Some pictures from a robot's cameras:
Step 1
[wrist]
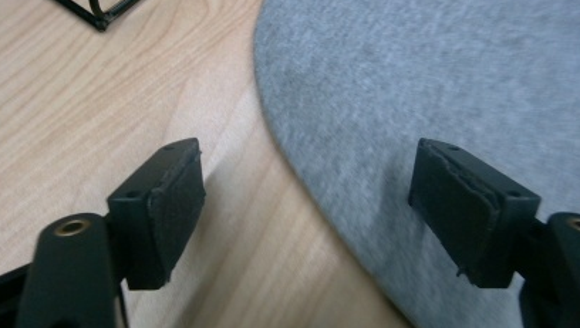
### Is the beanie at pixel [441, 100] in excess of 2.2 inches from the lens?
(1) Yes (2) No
1

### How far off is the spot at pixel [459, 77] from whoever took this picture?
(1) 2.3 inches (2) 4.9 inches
2

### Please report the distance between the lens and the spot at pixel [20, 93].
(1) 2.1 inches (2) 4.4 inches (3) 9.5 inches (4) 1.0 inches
2

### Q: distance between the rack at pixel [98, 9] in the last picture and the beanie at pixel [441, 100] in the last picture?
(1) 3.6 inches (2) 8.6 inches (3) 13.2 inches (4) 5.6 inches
4

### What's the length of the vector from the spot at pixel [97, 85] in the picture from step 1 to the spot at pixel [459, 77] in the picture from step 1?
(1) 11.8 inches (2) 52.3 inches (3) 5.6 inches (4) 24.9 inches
3

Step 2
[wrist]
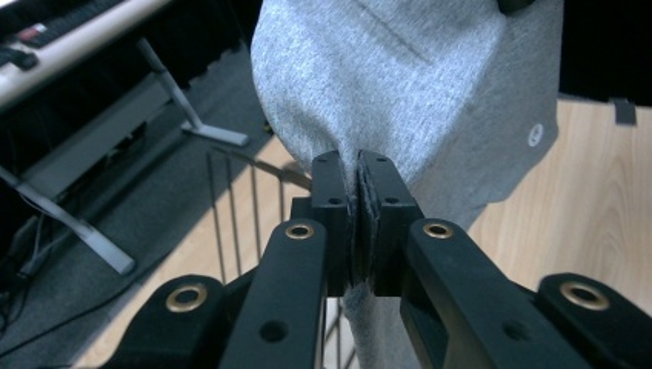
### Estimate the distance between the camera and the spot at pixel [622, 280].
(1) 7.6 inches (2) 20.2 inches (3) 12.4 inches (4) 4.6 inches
3

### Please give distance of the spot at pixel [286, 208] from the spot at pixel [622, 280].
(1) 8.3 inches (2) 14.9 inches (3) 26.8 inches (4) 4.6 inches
2

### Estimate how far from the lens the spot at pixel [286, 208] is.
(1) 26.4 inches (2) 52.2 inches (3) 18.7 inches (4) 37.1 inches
3

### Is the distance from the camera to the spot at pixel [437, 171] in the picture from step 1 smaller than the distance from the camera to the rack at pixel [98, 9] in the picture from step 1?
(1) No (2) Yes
2

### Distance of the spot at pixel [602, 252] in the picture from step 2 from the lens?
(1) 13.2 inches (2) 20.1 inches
1

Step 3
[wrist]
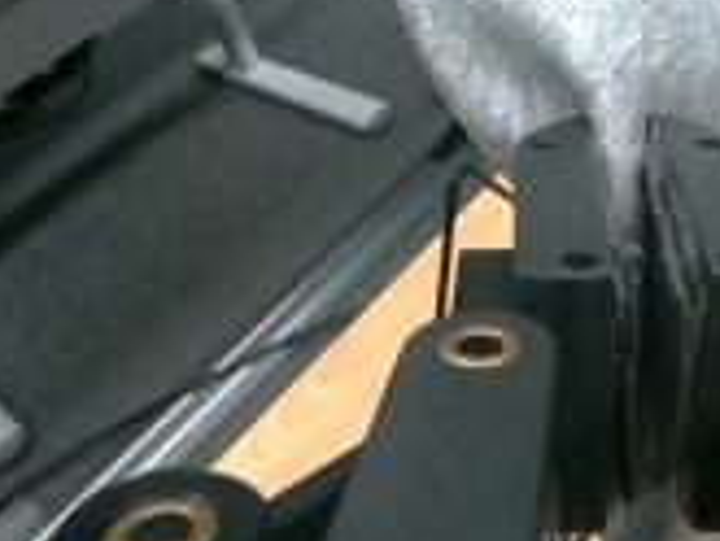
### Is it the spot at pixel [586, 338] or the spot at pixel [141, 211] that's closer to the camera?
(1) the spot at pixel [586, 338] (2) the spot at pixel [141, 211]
1

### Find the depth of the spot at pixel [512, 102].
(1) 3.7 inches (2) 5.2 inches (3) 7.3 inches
2

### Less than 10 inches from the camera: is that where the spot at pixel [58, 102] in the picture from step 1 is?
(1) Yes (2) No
1

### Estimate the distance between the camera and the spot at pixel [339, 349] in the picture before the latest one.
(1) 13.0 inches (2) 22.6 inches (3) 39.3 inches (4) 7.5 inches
1

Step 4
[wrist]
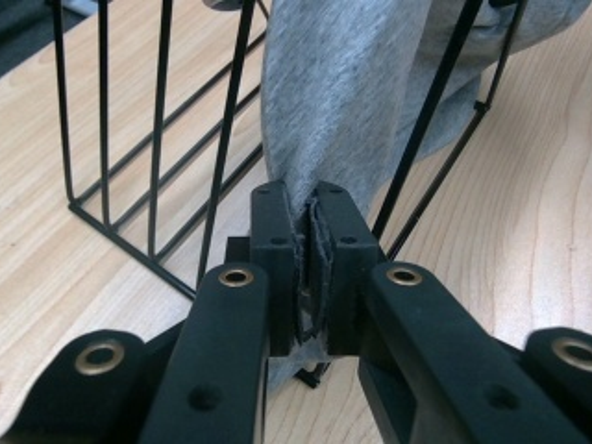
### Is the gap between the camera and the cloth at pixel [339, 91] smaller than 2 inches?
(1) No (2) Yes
1

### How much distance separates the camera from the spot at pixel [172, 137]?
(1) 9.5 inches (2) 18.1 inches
1

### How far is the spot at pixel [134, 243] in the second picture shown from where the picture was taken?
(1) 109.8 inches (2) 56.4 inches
2

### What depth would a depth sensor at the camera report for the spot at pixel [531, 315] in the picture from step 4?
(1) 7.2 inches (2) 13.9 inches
1

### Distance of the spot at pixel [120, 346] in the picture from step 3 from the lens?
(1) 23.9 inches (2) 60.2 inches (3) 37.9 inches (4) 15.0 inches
2

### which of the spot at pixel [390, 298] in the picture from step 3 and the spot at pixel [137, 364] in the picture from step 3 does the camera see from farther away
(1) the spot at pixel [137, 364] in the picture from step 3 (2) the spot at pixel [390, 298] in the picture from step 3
1

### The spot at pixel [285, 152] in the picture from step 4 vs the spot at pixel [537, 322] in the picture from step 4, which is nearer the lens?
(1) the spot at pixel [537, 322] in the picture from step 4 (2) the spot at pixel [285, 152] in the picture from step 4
2

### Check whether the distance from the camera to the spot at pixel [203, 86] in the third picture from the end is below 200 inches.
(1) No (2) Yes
2

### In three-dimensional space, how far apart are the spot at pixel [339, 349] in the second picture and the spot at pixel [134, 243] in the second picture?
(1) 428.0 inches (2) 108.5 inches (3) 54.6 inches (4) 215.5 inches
3

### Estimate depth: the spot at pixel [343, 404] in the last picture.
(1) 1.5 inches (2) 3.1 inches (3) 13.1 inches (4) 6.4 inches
4

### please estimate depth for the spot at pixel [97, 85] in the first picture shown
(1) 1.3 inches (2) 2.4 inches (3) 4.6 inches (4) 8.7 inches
3

